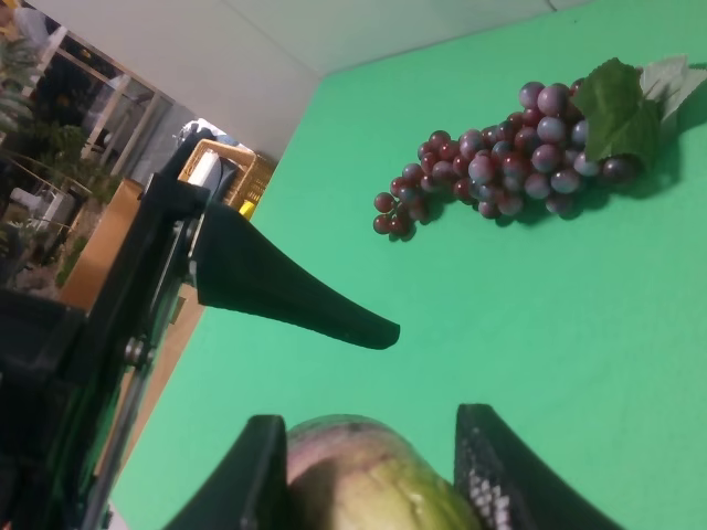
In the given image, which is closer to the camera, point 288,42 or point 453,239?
point 453,239

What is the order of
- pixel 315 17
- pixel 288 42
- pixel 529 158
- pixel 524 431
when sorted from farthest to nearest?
pixel 288 42 > pixel 315 17 > pixel 529 158 > pixel 524 431

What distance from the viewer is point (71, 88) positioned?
12.889ft

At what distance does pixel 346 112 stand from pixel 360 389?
38.7 cm

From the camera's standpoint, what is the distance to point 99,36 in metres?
1.051

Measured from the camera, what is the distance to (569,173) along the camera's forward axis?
434 mm

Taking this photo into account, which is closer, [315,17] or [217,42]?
[315,17]

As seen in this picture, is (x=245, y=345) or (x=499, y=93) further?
(x=245, y=345)

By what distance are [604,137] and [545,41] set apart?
0.205 meters

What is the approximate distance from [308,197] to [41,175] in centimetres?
359.0

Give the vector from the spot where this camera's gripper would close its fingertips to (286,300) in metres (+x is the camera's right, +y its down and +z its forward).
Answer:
(-0.026, -0.020, 0.102)

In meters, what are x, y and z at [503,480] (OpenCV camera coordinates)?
(0.022, 0.030, 0.095)

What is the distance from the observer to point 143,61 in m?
1.072

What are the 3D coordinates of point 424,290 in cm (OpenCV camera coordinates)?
(5.8, 1.7, 52.9)

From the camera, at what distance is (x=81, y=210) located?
3.988m

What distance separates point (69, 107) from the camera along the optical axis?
3.927 metres

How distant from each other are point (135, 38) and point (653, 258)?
861 mm

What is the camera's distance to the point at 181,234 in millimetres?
224

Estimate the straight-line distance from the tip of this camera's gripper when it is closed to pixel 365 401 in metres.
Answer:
0.404

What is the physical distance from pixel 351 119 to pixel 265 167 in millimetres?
536

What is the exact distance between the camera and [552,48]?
1.845ft

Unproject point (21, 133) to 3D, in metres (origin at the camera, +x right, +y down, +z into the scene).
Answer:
(-1.854, -0.770, 3.779)

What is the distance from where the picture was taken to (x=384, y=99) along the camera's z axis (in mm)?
736

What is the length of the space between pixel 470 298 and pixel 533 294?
0.054 meters

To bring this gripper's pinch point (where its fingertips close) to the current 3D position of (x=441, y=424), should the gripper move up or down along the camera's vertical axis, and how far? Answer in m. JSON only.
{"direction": "down", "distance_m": 0.074}

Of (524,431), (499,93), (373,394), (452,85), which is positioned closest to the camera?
(524,431)

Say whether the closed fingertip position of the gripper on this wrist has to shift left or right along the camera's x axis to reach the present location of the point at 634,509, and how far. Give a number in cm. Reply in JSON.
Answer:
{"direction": "right", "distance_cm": 13.6}
